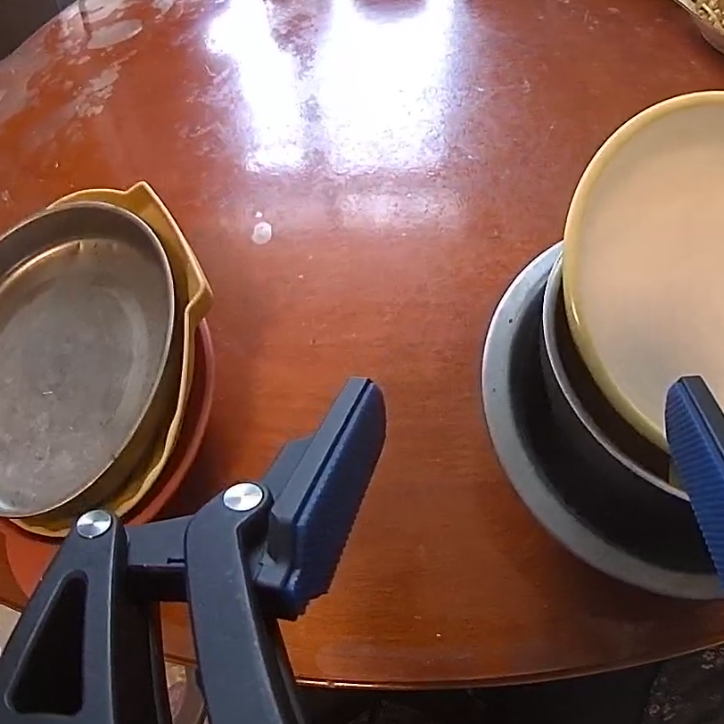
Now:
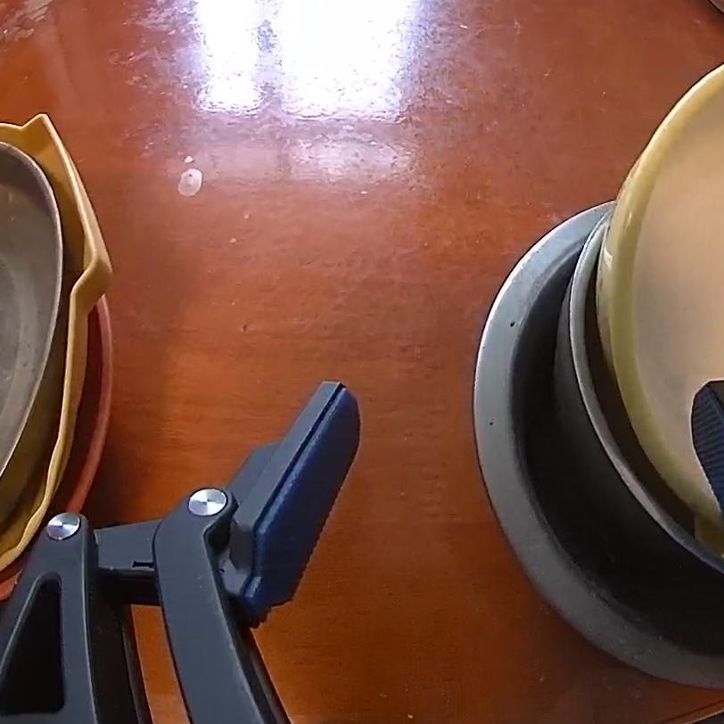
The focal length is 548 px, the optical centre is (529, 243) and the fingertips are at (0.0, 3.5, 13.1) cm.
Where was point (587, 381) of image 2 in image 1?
[561, 371]
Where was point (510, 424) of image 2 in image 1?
[510, 404]
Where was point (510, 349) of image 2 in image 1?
[507, 342]
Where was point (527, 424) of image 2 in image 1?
[527, 403]
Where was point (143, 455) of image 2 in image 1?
[236, 437]
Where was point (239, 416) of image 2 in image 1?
[313, 407]
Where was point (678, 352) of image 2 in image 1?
[641, 350]
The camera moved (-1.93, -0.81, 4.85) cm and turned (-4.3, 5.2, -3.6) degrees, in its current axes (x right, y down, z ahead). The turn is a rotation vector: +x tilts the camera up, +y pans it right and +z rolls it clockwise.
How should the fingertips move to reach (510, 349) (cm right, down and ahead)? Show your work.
Same point in image 1: (507, 342)
Lens distortion: small
Without the rotation = (507, 342) rotated by (4.3, -5.2, 3.6) degrees = (452, 298)
Disparity in x = 452 − 510 = -58 px
Pixels from centre = 452 − 529 = -77 px
Depth = (focal length × move right − pixels from centre × move ahead) / disparity = (548 × (-1.93) − (-77) × 4.85) / (-58) = (-1057.64 − (-373.45)) / (-58) = -684.19 / (-58) = 11.8 cm
Right of the camera = (x − centre x) × depth / focal length = (510 − 529) × 11.8 / 548 = -0.4 cm
Down from the camera = (y − centre y) × depth / focal length = (349 − 243) × 11.8 / 548 = 2.3 cm
From the fingertips = (right, down, depth) − fingertips = (-0.4, 2.3, 11.8) − (0.0, 3.5, 13.1) = (-0.4, -1.2, -1.3) cm
If I closed now, would that point be between the fingertips? maybe
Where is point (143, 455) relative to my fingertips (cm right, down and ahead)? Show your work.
Same point in image 1: (236, 437)
Lens distortion: too large to triangulate
Estimated depth ≈ 12.2 cm
Right of the camera ≈ -11.3 cm
Down from the camera ≈ 6.2 cm
From the fingertips = (right, down, depth) − fingertips = (-11.3, 6.2, 12.2) − (0.0, 3.5, 13.1) = (-11.3, 2.7, -0.9) cm
If I closed now, would that point be between the fingertips? no
